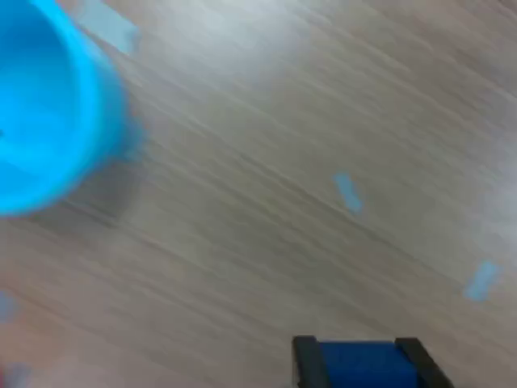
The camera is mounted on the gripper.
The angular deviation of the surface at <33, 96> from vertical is 87 degrees.
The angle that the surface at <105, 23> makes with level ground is 1 degree.
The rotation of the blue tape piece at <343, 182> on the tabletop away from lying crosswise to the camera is 64 degrees.
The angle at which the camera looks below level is 81 degrees.
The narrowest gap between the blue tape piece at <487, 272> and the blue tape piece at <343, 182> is 8 centimeters.
